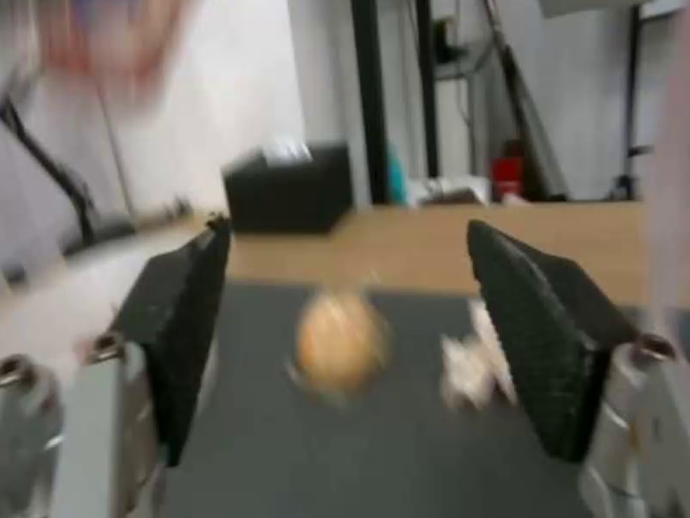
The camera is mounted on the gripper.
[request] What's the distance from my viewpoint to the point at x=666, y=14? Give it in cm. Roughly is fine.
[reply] 212
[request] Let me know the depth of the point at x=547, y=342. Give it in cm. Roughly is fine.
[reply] 10
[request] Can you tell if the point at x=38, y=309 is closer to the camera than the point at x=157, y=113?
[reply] Yes.
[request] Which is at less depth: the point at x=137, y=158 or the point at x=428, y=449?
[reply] point at x=428, y=449
